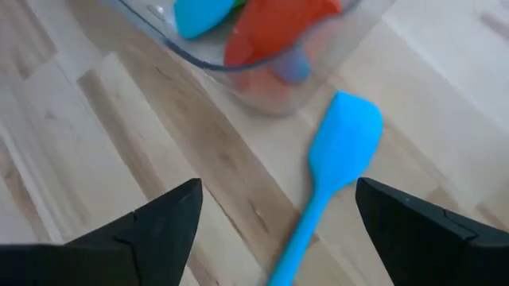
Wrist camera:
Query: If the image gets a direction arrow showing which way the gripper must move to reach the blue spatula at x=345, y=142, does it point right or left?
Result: Right
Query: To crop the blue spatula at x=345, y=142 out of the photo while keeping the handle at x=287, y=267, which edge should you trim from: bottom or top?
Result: Top
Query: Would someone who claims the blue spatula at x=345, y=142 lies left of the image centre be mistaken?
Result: Yes
